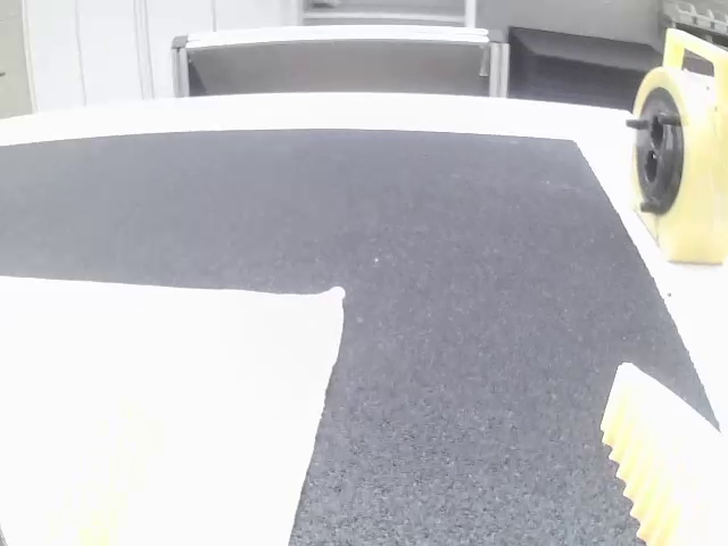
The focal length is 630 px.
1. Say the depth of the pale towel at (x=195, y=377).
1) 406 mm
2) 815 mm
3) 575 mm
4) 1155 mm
1) 406 mm
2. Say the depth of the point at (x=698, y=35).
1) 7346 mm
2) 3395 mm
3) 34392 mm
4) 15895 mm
2) 3395 mm
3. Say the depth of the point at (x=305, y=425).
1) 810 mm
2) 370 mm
2) 370 mm
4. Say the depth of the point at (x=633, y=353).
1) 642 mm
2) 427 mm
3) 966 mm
2) 427 mm
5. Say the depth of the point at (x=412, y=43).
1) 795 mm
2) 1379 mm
2) 1379 mm
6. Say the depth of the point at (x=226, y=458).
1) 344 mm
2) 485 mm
1) 344 mm
